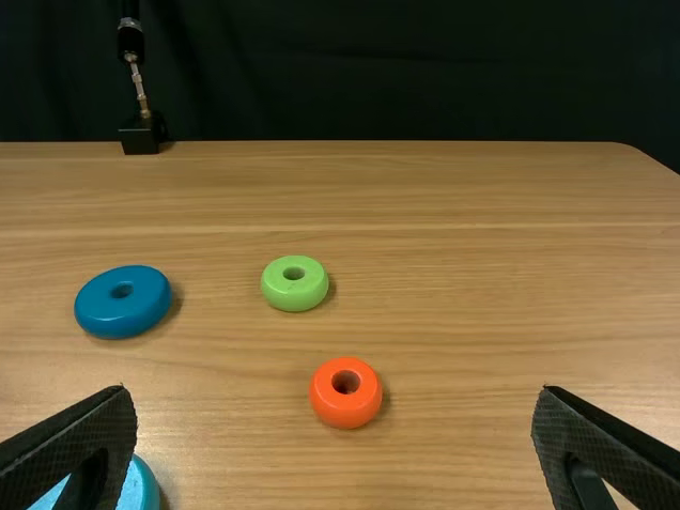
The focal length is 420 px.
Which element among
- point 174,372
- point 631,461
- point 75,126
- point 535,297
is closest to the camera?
point 631,461

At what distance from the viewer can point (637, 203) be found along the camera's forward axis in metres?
0.471

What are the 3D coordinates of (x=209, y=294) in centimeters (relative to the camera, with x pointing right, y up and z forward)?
(-10.6, -3.2, 33.3)

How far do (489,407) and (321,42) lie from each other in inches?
22.74

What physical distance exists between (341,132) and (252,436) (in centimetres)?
57.2

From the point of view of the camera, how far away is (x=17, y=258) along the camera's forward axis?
1.201 ft

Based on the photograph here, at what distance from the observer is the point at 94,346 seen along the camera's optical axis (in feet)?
0.941

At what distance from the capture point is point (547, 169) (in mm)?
538

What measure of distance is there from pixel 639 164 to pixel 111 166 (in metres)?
0.696

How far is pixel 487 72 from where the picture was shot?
649 millimetres

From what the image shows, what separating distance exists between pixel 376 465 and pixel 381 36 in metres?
0.601

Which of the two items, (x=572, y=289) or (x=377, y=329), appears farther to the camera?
(x=572, y=289)

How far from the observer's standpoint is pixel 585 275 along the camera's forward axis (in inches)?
14.32

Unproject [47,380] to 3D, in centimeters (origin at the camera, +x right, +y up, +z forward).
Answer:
(-19.1, -8.2, 26.3)

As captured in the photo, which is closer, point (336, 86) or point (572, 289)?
point (572, 289)

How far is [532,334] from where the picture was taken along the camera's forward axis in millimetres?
306

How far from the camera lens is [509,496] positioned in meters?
0.214

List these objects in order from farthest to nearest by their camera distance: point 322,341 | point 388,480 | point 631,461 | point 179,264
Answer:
point 179,264, point 322,341, point 388,480, point 631,461

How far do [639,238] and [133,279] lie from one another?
46.7 cm

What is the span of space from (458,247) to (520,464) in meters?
0.206

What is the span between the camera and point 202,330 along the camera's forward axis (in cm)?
30.1

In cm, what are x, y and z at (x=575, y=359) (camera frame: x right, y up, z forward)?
(16.3, -7.3, 28.8)

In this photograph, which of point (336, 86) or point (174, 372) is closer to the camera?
point (174, 372)
